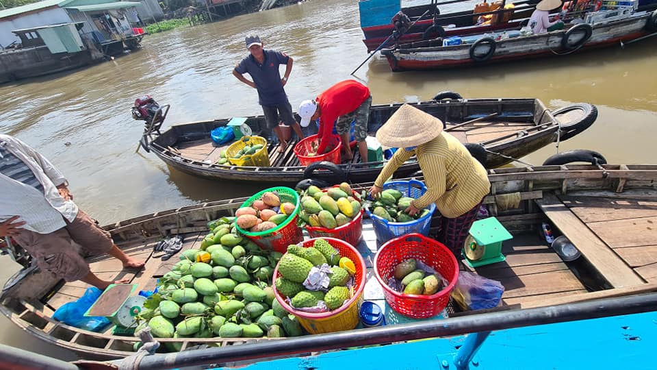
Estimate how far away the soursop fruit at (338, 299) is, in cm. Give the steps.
Endpoints: (323, 298), (349, 298)
Physical size ~ 20.5 cm
Size in the image = 349 - 323 = 26 px
Focal length ~ 310 px
Depth = focal length * physical size / size in the image = 310 * 20.5 / 26 = 244.4 cm
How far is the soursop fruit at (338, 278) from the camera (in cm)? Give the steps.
Endpoints: (337, 266), (337, 286)
Physical size ~ 17.3 cm
Size in the image = 286 - 266 = 20 px
Depth = focal length * physical size / size in the image = 310 * 17.3 / 20 = 268.1 cm
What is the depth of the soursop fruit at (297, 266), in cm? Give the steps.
Endpoints: (279, 261), (308, 274)
Physical size ~ 27.1 cm
Size in the image = sqrt((308 - 279)**2 + (274 - 261)**2) = 32 px
Depth = focal length * physical size / size in the image = 310 * 27.1 / 32 = 262.5 cm
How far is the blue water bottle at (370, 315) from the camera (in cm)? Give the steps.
Endpoints: (371, 300), (371, 327)
Physical size ~ 24.2 cm
Size in the image = 327 - 300 = 27 px
Depth = focal length * physical size / size in the image = 310 * 24.2 / 27 = 277.9 cm
